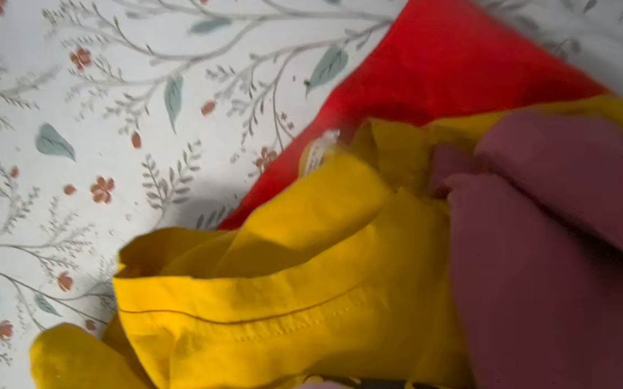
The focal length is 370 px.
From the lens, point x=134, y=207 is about 22.7 cm away.
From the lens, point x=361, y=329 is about 13.9 cm away.
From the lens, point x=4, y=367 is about 22.7 cm away.
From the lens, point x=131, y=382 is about 16.9 cm away.
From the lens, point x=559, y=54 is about 20.8 cm away.
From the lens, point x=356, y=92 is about 21.3 cm away.
